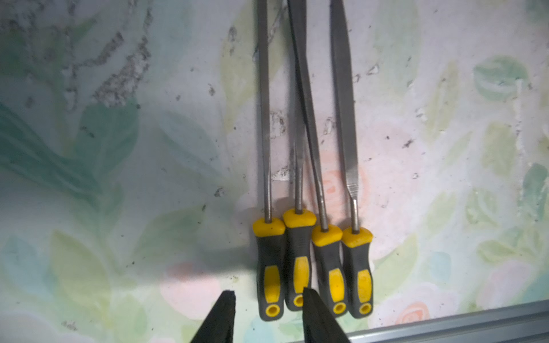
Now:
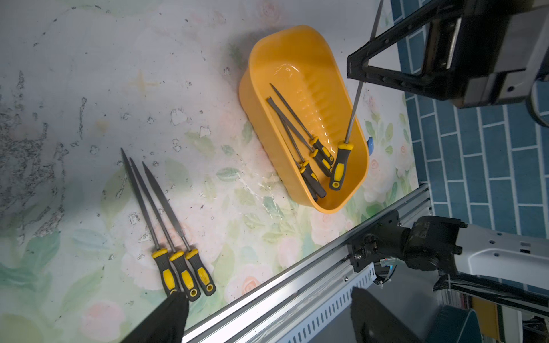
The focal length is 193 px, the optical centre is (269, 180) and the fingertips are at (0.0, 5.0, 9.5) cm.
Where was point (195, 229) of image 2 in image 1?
[374, 190]
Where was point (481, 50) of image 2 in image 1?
out of view
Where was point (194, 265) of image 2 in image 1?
[353, 261]
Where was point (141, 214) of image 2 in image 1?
[291, 118]
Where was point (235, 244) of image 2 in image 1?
[427, 243]
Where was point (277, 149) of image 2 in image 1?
out of view
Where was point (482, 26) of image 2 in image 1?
out of view
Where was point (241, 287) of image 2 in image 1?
[399, 313]
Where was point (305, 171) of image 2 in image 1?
out of view
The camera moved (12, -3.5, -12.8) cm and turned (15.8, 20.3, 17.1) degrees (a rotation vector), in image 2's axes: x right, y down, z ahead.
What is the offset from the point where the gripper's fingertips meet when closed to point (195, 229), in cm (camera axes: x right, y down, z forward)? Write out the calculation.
Same point in image 1: (374, 190)
Lens distortion: small
With the camera's turn undone = (374, 190) rotated by (-15.8, -20.3, -17.1) degrees = (305, 221)
Shift in x = 305 - 195 = 110 px
Pixels from centre = 305 - 269 = 36 px
Depth = (focal length * move right - pixels from centre * move ahead) / shift = (193 * 12 - 36 * (-12.8)) / 110 = (2316 - (-460.8)) / 110 = 2776.8 / 110 = 25.2 cm
Right of the camera ~ -9.7 cm
Down from the camera ~ 6.1 cm
Offset = (right, down, depth) - fingertips = (-9.7, 6.1, 25.2) - (0.0, 5.0, 9.5) = (-9.7, 1.1, 15.7) cm
Would closing now pinch that exact spot? no
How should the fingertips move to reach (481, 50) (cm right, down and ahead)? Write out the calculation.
Same point in image 1: out of view, so can't triangulate
Estimated depth ~ 11.9 cm
Right of the camera ~ 13.1 cm
Down from the camera ~ -7.5 cm
Offset = (right, down, depth) - fingertips = (13.1, -7.5, 11.9) - (0.0, 5.0, 9.5) = (13.1, -12.5, 2.4) cm
Would closing now pinch that exact spot? no
